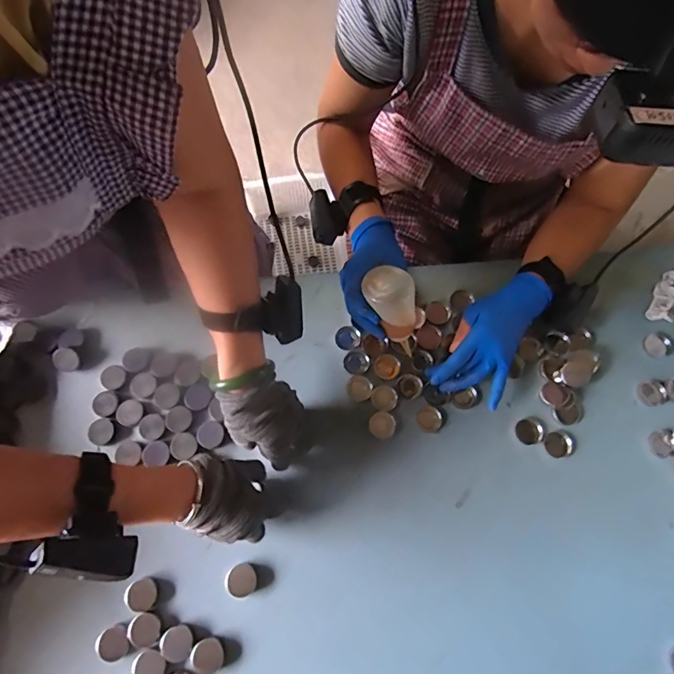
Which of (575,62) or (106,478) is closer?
(575,62)

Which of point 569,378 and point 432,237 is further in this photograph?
point 432,237

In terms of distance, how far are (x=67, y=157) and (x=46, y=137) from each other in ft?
0.051

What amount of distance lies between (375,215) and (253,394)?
275mm

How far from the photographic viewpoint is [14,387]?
574 millimetres

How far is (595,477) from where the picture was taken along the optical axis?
1.788 feet

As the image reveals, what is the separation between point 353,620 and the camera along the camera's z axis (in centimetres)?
50.7

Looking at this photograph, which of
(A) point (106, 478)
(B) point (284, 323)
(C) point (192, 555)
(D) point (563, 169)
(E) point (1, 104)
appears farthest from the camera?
(D) point (563, 169)

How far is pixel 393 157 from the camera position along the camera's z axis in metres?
0.735

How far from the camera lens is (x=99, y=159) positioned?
0.867ft

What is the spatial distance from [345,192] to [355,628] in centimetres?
52.9

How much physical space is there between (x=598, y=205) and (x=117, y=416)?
704 mm

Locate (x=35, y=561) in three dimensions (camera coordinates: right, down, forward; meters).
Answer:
(-0.223, 0.166, 0.327)

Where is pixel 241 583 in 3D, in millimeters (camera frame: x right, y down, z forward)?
(-109, 283, 508)

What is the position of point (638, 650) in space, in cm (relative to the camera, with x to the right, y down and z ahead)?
(33.8, 35.2, 49.6)

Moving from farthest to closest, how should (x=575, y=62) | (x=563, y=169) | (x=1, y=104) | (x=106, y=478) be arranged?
(x=563, y=169), (x=106, y=478), (x=575, y=62), (x=1, y=104)

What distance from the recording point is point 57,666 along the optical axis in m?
0.476

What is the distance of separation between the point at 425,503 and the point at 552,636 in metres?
0.192

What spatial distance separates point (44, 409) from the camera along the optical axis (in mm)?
582

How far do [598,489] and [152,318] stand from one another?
0.613 meters

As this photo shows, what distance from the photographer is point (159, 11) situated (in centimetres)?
21.7

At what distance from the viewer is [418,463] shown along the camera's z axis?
0.574 meters
